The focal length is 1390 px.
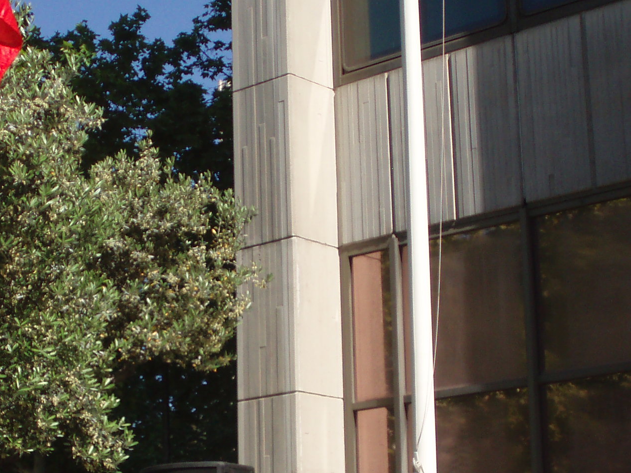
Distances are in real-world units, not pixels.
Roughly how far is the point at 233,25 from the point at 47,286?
884cm

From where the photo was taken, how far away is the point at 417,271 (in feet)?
34.2

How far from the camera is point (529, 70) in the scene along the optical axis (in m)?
16.1

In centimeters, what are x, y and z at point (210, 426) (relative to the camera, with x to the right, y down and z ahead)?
(-185, 337, 2457)

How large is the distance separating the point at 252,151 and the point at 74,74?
5445 mm

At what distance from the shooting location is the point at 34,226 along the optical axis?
955 cm

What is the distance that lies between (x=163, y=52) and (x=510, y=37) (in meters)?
11.7

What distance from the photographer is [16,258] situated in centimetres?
946

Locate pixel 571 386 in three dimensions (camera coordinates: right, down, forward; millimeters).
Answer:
(2752, 1629, 15345)

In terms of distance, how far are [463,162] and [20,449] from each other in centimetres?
831

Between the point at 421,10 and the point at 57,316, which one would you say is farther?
the point at 421,10

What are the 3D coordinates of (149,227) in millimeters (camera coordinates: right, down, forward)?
(-1741, -95, 14557)

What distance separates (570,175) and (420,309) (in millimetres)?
5683

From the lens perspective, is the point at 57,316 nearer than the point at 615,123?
Yes

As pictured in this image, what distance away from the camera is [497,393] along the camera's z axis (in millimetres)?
15864

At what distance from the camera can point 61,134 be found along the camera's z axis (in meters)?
10.4

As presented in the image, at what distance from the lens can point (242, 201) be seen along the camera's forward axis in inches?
677

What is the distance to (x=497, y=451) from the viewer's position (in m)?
15.7

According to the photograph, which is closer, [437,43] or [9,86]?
[9,86]

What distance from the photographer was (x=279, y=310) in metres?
16.6

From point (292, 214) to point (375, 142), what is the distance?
1415mm
